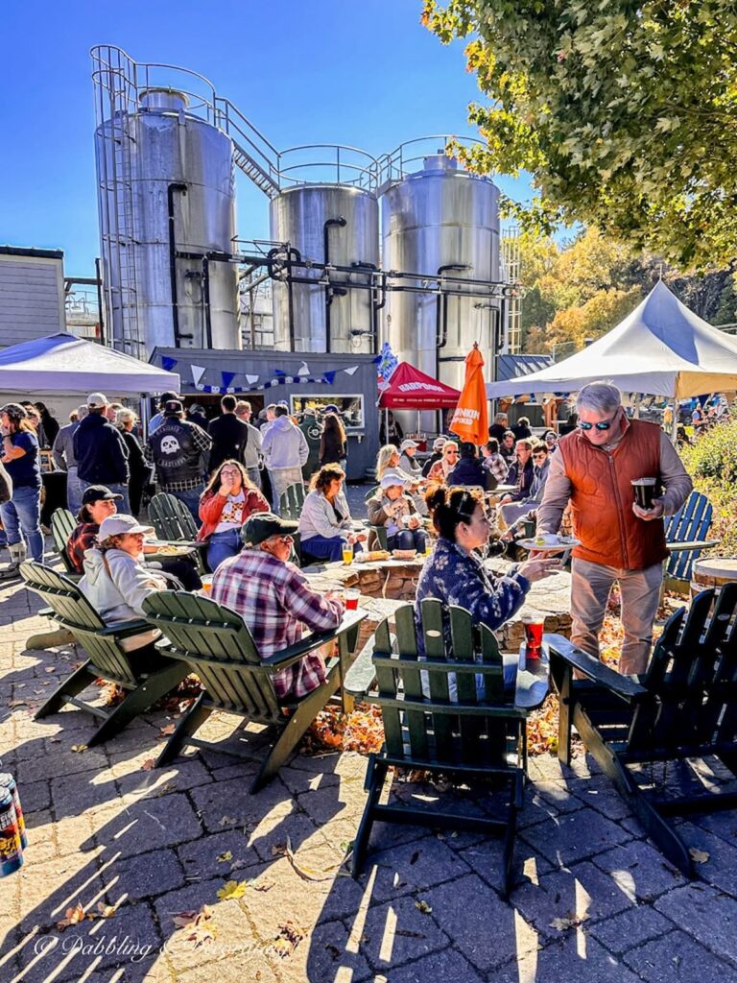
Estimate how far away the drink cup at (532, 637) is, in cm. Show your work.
Edge pixels: (532, 615), (532, 659)
Actual size ≈ 23.2 cm
Size in pixels = 659 - 615 = 44 px
Focal length ≈ 630 px
Depth = focal length * actual size / size in pixels = 630 * 23.2 / 44 = 332.2 cm
